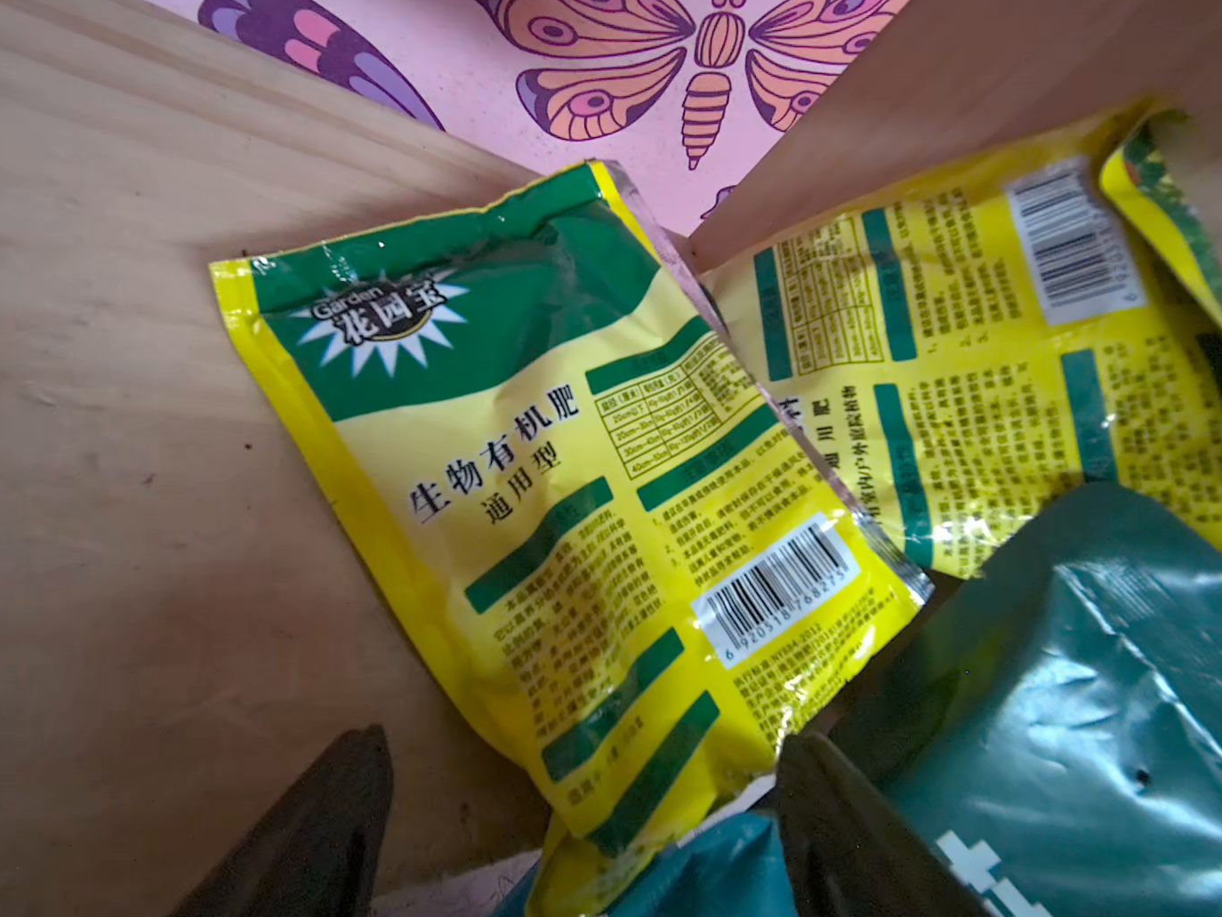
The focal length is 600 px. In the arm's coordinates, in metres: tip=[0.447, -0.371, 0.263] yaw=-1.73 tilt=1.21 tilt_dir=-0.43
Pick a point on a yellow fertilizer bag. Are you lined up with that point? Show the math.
Yellow fertilizer bag: at (634, 579)
Spot straight below the gripper: (536, 780)
Error right in the image ≈ 0.010 m
Error up in the image ≈ 0.031 m
Image right, in the arm's axes = (cos(yaw), sin(yaw)) = (cos(-1.73), sin(-1.73)) = (-0.159, -0.987)
Image up, in the arm's axes = (-sin(yaw), cos(yaw)) = (0.987, -0.159)
Move = error right × image right + error up × image up = 0.010 × (-0.159, -0.987) + 0.031 × (0.987, -0.159) = (0.029, -0.015) m
Target = tip + move = (0.447, -0.371) + (0.029, -0.015) = (0.476, -0.386) m
Length of the move = √(0.029² + (-0.015)²) = 0.033 m
Lined up (within 0.02 m)? 0.033 ≥ 0.02, so no
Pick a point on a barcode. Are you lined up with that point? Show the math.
Barcode: at (806, 567)
Spot straight below the gripper: (536, 780)
Error right in the image ≈ 0.048 m
Error up in the image ≈ 0.038 m
Image right, in the arm's axes = (cos(yaw), sin(yaw)) = (cos(-1.73), sin(-1.73)) = (-0.159, -0.987)
Image up, in the arm's axes = (-sin(yaw), cos(yaw)) = (0.987, -0.159)
Move = error right × image right + error up × image up = 0.048 × (-0.159, -0.987) + 0.038 × (0.987, -0.159) = (0.030, -0.053) m
Target = tip + move = (0.447, -0.371) + (0.030, -0.053) = (0.477, -0.424) m
Length of the move = √(0.030² + (-0.053)²) = 0.061 m
Lined up (within 0.02 m)? 0.061 ≥ 0.02, so no
